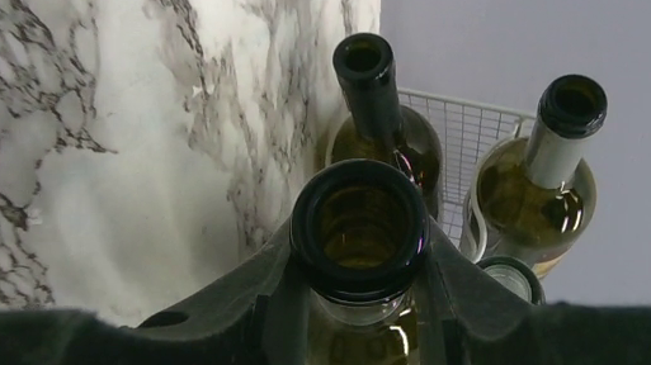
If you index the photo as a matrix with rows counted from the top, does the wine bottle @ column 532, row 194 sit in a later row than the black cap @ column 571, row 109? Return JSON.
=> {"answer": "yes"}
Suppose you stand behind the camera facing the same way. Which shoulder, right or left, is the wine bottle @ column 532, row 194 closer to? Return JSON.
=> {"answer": "right"}
